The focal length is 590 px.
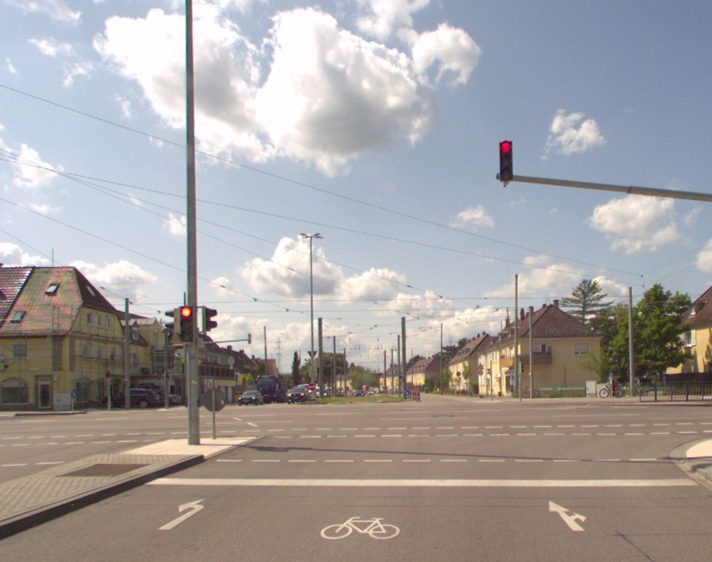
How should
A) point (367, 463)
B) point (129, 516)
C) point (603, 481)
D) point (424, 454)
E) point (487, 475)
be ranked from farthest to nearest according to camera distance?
point (424, 454) → point (367, 463) → point (487, 475) → point (603, 481) → point (129, 516)

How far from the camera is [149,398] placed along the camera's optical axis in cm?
5207

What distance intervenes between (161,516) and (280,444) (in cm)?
695

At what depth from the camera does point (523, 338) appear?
6055cm

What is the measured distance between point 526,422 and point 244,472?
10.2 meters

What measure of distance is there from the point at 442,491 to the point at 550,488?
1.54 metres

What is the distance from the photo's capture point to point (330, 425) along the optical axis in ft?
59.4

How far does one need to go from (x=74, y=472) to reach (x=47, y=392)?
4723cm

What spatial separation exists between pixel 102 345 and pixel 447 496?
5590cm

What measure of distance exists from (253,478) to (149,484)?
1450mm

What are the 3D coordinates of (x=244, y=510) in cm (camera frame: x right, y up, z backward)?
(-127, -266, -679)

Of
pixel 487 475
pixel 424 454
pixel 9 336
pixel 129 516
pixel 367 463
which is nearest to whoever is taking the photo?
pixel 129 516

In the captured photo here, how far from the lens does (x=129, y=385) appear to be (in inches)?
1993

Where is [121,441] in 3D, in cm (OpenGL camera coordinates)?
(-596, -418, -1576)

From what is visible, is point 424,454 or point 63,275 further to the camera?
point 63,275

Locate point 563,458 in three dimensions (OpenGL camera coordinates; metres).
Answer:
(3.92, -3.26, -10.25)

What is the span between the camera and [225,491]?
26.0ft

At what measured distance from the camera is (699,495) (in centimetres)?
680

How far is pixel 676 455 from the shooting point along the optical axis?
1021 cm

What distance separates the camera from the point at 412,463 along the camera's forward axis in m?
10.1

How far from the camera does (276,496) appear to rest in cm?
749

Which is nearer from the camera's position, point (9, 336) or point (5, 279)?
point (9, 336)

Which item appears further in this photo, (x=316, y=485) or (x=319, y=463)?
(x=319, y=463)
